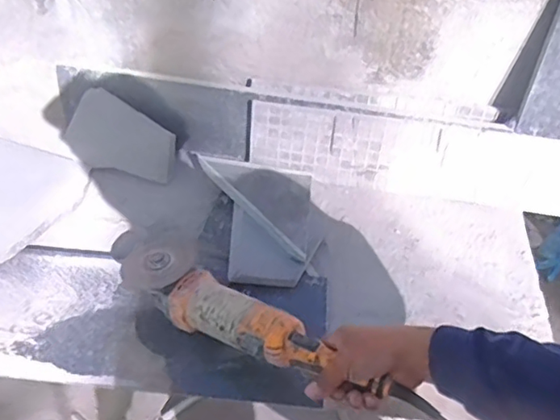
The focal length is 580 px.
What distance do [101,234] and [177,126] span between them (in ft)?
0.781

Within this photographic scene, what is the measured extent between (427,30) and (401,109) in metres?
0.143

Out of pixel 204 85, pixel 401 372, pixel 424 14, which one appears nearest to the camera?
pixel 401 372

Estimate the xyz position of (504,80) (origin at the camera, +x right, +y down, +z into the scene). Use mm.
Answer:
(365, -211, 932)

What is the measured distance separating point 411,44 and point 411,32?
0.022 meters

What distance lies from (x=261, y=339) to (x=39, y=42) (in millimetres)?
682

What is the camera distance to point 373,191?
1013 mm

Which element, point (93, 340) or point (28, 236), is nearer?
point (93, 340)

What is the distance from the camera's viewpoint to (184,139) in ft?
3.419

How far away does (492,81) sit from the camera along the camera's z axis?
93.8 cm

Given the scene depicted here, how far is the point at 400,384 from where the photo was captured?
2.001 ft

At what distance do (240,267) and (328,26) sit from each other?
40.3 centimetres

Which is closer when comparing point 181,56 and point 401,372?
point 401,372

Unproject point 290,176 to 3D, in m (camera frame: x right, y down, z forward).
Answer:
(0.019, -0.056, 0.983)

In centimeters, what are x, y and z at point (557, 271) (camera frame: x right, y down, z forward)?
(88.3, 19.5, 181.9)

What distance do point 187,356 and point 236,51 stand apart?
1.658 feet

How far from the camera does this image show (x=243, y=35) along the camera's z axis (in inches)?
37.23

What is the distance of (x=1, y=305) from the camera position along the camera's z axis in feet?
2.671

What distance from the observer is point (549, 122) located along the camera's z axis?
91.5cm

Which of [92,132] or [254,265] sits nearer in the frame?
[254,265]

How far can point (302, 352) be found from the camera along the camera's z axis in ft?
2.178

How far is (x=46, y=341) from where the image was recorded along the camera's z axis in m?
0.778

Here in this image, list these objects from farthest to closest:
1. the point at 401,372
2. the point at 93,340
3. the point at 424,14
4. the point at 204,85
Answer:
the point at 204,85
the point at 424,14
the point at 93,340
the point at 401,372
